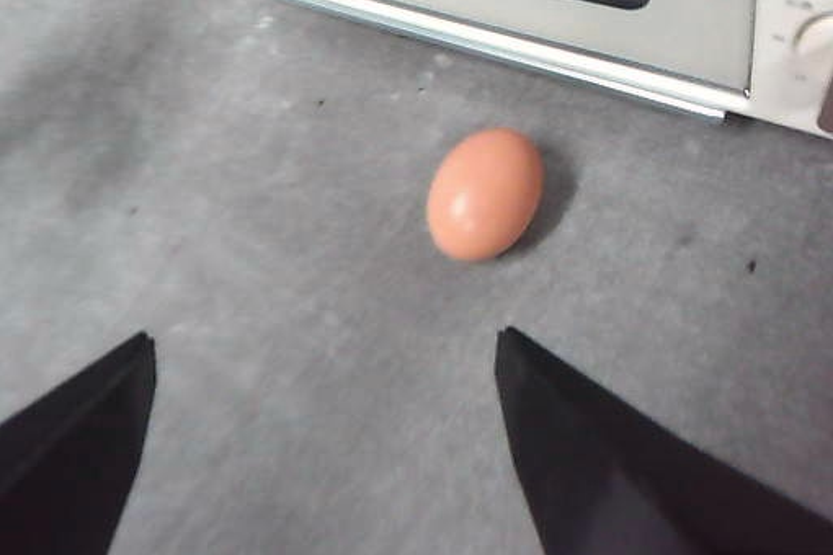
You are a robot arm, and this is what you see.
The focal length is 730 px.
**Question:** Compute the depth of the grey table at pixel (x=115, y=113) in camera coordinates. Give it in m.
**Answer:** 0.462 meters

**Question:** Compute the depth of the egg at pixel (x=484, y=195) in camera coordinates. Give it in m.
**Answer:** 0.292 meters

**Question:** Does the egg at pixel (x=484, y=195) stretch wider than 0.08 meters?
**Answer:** No

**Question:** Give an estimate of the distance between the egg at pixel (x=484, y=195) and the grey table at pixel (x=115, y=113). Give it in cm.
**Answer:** 26.3 centimeters

